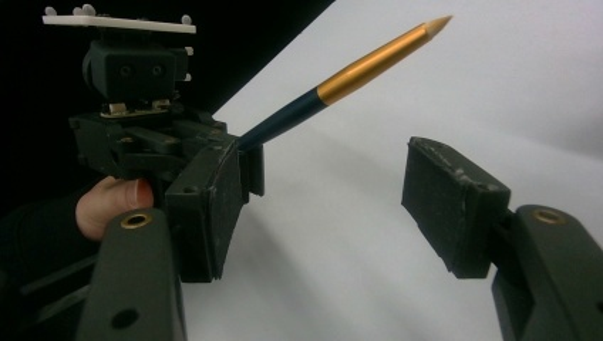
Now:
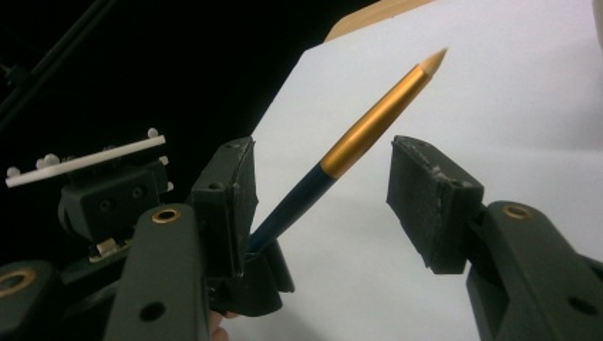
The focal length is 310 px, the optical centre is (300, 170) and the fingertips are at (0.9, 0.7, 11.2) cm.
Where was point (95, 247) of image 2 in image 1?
[108, 106]
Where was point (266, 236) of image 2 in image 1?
[253, 140]
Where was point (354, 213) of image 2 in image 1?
[346, 158]
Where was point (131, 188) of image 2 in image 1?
[153, 64]
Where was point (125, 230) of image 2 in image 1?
[136, 101]
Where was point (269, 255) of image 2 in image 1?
[251, 156]
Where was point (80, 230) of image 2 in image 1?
[98, 86]
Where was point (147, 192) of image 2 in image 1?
[165, 73]
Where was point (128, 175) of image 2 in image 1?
[153, 51]
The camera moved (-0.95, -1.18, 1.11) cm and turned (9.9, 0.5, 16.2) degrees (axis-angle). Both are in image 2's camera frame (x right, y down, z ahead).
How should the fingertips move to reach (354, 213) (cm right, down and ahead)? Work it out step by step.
In image 1: (346, 158)
Lens distortion: small
Without the rotation = (346, 158) rotated by (-9.9, -0.5, -16.2) degrees = (346, 199)
Disparity in y = 199 - 213 = -14 px
Pixels from centre = 199 - 170 = 29 px
Depth = (focal length × move down - pixels from centre × move ahead) / disparity = (310 × (-1.18) - 29 × 1.11) / (-14) = (-365.8 - 32.19) / (-14) = -397.99 / (-14) = 28.4 cm
Right of the camera = (x - centre x) × depth / focal length = (354 - 300) × 28.4 / 310 = 4.9 cm
Down from the camera = (y - centre y) × depth / focal length = (213 - 170) × 28.4 / 310 = 3.9 cm
Offset = (right, down, depth) - fingertips = (4.9, 3.9, 28.4) - (0.9, 0.7, 11.2) = (4.0, 3.2, 17.2) cm
Between the fingers? no
